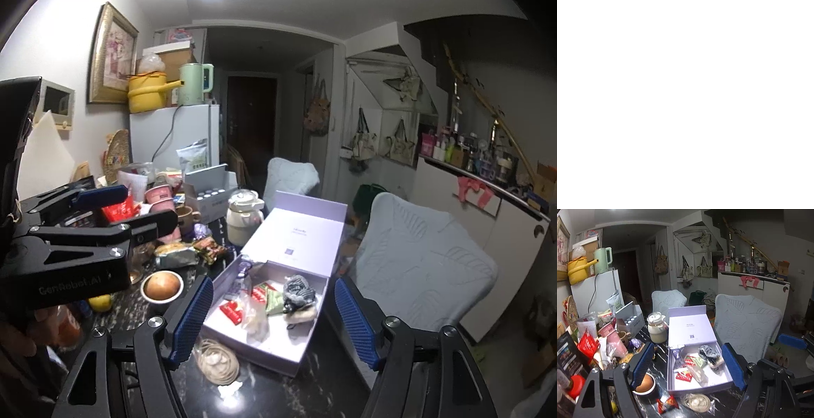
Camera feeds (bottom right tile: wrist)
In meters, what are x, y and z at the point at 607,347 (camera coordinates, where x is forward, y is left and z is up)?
(0.372, 0.340, -0.146)

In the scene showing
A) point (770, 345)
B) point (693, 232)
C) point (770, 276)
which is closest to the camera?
point (770, 276)

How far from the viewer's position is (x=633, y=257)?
3.127 meters

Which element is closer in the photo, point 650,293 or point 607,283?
point 607,283

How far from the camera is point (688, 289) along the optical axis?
2.330m

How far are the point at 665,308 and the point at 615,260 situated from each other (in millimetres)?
3372

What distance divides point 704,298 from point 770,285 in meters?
1.333

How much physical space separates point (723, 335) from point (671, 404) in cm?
53.7

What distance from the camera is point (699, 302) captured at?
88.88 inches

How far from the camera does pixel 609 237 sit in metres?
1.386

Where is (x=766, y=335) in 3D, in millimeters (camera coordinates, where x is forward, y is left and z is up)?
(486, -460, -122)

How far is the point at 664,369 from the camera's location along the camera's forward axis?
42.3 centimetres

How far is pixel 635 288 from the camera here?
357.1cm

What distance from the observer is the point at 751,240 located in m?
1.316

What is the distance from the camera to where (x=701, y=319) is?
62.0cm

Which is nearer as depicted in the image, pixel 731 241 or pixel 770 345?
pixel 770 345

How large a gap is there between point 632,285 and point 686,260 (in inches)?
91.61

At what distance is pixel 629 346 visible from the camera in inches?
21.73

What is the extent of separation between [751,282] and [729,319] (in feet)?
3.250

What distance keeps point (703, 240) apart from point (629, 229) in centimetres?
168.1

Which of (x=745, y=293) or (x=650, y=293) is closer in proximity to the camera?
(x=745, y=293)

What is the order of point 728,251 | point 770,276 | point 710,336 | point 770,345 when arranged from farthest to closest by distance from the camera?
point 728,251
point 770,345
point 770,276
point 710,336

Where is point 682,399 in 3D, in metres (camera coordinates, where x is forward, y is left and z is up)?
(0.283, 0.012, -0.288)
